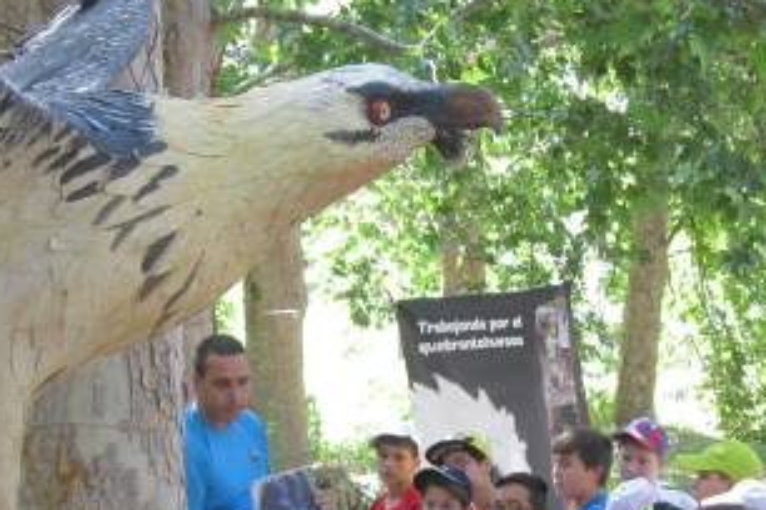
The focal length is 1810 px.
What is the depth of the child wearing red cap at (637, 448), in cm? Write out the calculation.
Edges: (640, 416), (640, 478)
Physical span: about 22.5 cm
Apparent span = 478 - 416 = 62 px
Depth = focal length * physical span / apparent span = 1810 * 22.5 / 62 = 656.9 cm
